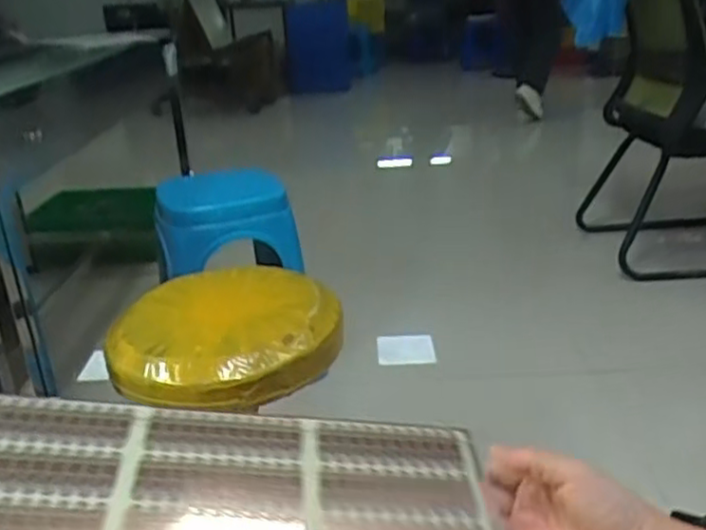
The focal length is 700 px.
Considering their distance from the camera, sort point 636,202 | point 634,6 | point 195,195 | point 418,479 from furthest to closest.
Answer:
point 634,6 → point 636,202 → point 195,195 → point 418,479

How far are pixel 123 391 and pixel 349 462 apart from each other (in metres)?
0.50

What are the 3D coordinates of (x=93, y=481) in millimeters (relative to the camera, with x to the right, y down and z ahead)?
(-151, 126, 408)

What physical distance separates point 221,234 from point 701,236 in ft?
6.22

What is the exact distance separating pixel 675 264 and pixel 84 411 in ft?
6.57

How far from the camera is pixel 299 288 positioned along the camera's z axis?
0.99 metres

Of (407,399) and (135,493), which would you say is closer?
(135,493)

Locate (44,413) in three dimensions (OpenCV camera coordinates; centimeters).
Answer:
(-19.6, 9.4, 44.5)

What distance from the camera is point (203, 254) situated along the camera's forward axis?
4.899ft

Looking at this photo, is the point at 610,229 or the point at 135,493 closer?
the point at 135,493

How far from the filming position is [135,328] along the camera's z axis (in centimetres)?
91.2

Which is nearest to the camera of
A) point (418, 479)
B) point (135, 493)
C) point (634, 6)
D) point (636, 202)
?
point (135, 493)

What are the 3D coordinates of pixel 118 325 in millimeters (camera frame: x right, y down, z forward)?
(-315, 81, 940)

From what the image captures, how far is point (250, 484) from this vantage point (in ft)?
1.38

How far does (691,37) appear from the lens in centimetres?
188.4

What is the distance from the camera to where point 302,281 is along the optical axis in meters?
1.02

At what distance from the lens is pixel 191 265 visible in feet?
4.94

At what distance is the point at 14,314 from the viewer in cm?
108.9

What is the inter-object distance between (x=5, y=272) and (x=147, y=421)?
0.69 meters

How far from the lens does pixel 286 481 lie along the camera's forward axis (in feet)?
1.39

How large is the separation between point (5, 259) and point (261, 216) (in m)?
0.54

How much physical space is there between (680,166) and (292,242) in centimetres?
134.0

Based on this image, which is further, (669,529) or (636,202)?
(636,202)
